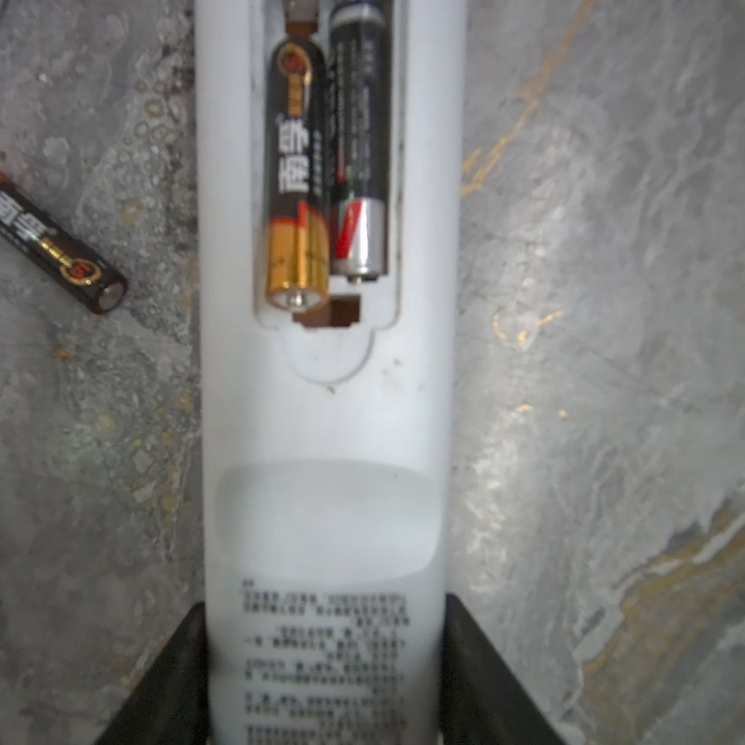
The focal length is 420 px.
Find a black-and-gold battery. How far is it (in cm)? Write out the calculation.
Position in the image: (295, 91)
Edge pixels: (297, 35), (297, 313)
Apparent span = 313 - 35 = 278 px
True span ≈ 4.4 cm
Distance from the camera = focal length * true span / apparent span = 420 * 4.4 / 278 = 6.6 cm
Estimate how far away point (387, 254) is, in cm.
7.2
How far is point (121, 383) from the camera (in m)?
0.097
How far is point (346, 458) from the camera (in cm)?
7.4
